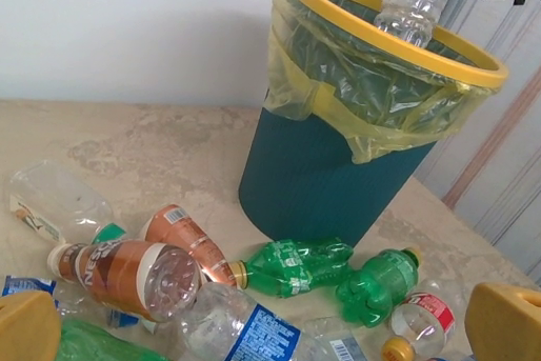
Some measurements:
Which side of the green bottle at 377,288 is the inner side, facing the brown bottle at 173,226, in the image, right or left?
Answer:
left
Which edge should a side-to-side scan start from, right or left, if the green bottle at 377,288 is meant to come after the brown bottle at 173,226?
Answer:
left
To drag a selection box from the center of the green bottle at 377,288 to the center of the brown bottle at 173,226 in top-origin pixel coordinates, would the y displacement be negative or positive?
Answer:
negative
